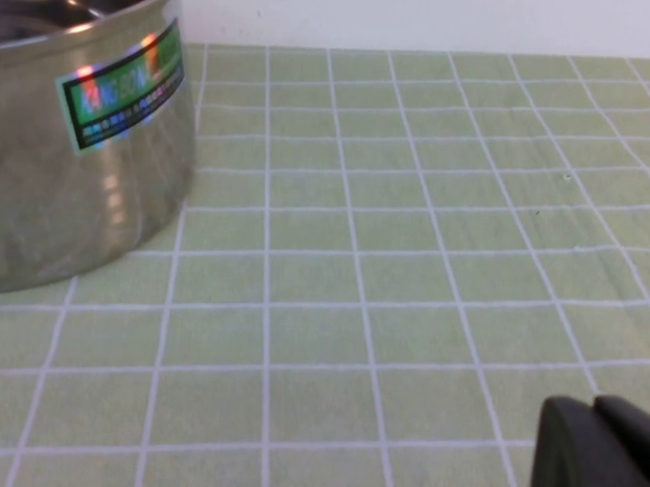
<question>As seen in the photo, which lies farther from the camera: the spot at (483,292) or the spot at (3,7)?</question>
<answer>The spot at (3,7) is more distant.</answer>
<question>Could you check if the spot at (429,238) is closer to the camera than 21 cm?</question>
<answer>nope</answer>
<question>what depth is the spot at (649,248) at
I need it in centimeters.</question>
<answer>Its depth is about 40.4 cm.</answer>
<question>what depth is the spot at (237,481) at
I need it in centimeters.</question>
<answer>I'd estimate 27.2 cm.</answer>
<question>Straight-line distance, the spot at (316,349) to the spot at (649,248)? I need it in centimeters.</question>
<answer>Close to 21.4 cm.</answer>
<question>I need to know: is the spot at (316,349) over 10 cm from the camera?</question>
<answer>yep</answer>
